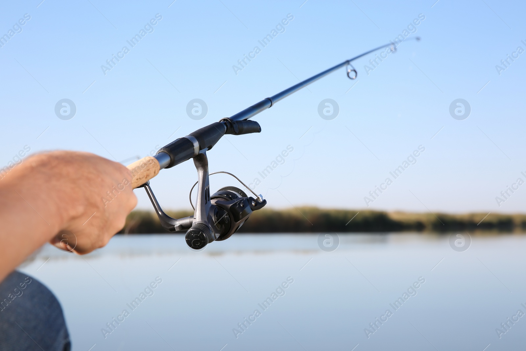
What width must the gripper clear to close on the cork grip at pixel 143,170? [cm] 2.9 cm
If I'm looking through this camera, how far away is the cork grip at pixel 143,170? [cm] 74.8 cm
